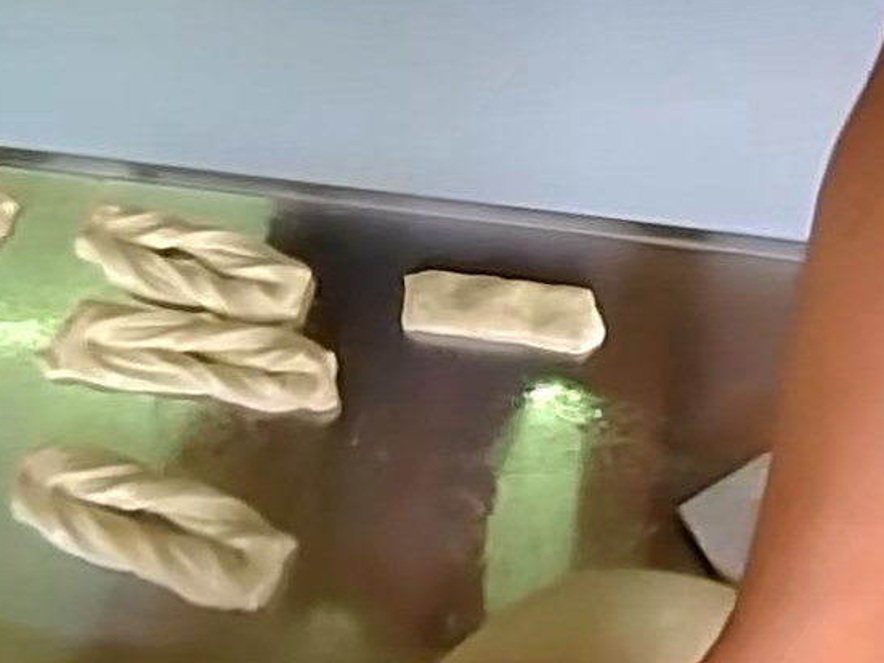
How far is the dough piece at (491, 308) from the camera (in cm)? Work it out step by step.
Edge pixels: (402, 301), (605, 327)
Actual size ≈ 9.8 cm
Size in pixels = √((605 - 402)² + (327 - 301)²) = 205 px
Focal length ≈ 1060 px
Distance from the camera = focal length · actual size / size in pixels = 1060 · 9.8 / 205 = 50.7 cm
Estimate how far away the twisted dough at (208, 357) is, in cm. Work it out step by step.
Edge pixels: (48, 342), (338, 385)
Actual size ≈ 13.7 cm
Size in pixels = √((338 - 48)² + (385 - 342)²) = 293 px
Distance from the camera = focal length · actual size / size in pixels = 1060 · 13.7 / 293 = 49.6 cm
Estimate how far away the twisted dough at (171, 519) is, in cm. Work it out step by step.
Edge pixels: (18, 472), (285, 577)
Actual size ≈ 12.4 cm
Size in pixels = √((285 - 18)² + (577 - 472)²) = 287 px
Distance from the camera = focal length · actual size / size in pixels = 1060 · 12.4 / 287 = 45.8 cm
